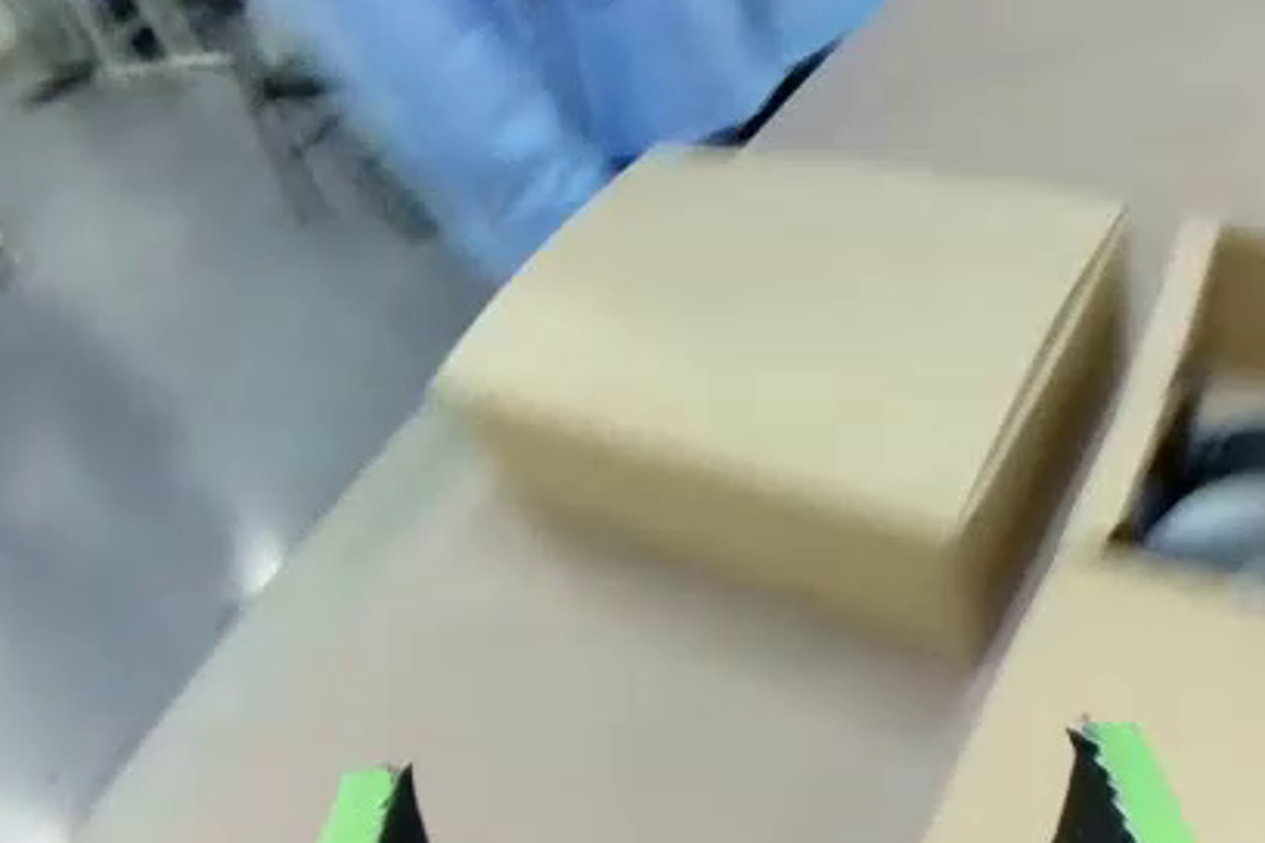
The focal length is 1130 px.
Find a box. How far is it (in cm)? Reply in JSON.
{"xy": [820, 379], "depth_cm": 40.5}
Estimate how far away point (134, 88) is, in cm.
366.0
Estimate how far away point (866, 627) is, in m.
0.432
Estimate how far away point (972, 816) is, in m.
0.273
